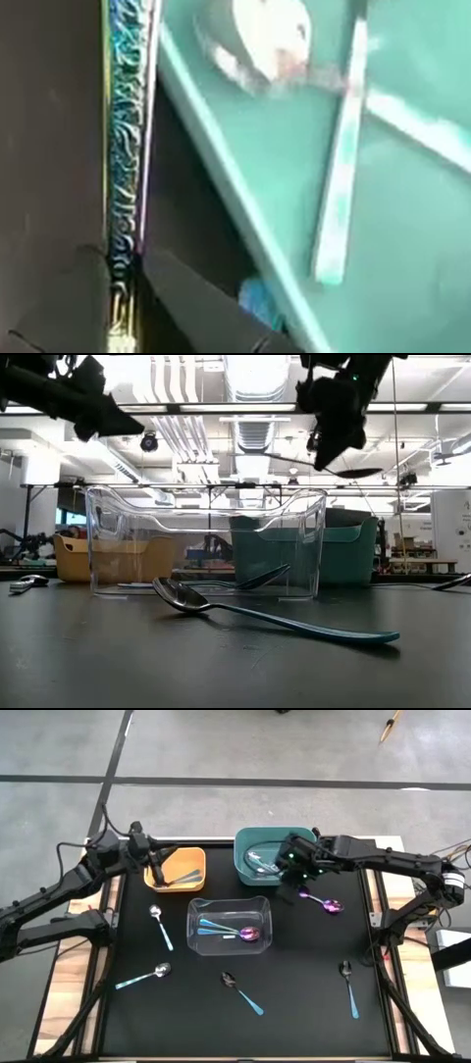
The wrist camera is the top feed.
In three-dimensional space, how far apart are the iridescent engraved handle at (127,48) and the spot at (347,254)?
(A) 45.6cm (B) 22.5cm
B
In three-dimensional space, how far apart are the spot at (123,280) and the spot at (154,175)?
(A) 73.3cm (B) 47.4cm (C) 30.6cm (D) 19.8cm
D
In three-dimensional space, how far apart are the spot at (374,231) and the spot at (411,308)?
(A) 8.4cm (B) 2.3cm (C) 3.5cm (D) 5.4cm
C
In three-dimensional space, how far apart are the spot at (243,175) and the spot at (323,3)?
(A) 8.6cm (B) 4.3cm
A
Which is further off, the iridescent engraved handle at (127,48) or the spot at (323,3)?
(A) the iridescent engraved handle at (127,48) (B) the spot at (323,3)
B
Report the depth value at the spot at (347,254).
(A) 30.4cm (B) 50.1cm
A
